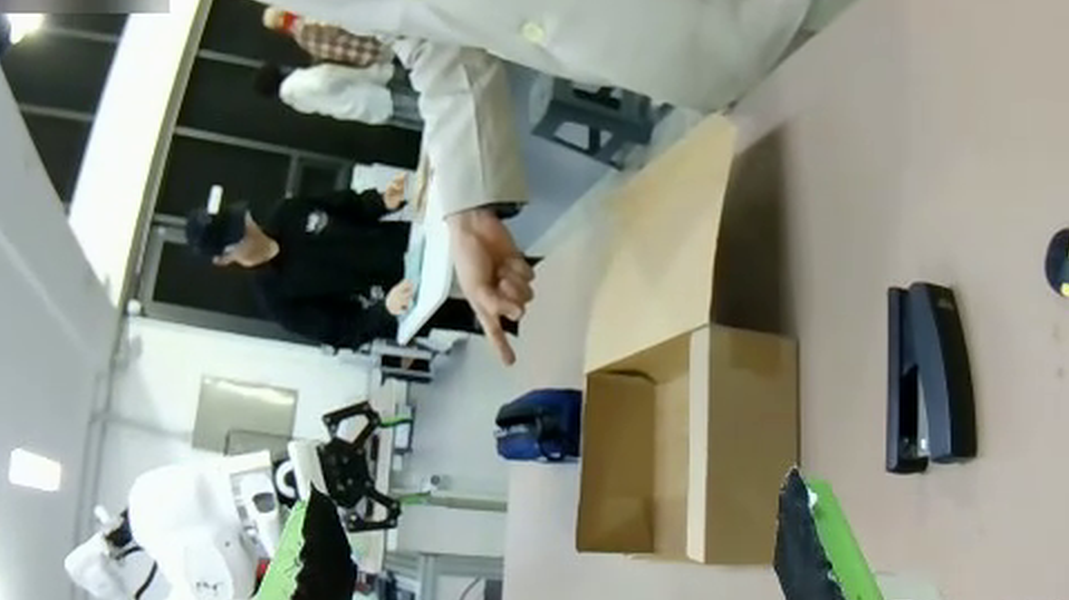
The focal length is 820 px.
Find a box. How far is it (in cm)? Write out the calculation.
Position in the image: (668, 386)
Edge pixels: (684, 557), (705, 121)
Apparent span = √((705 - 684)² + (557 - 121)²) = 437 px
Actual span ≈ 41.0 cm
Depth = focal length × actual span / apparent span = 820 × 41.0 / 437 = 76.9 cm
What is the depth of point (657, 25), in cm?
71.9
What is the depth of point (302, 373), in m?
5.876
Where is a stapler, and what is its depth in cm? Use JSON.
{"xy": [931, 382], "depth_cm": 46.0}
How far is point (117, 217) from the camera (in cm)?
559.4
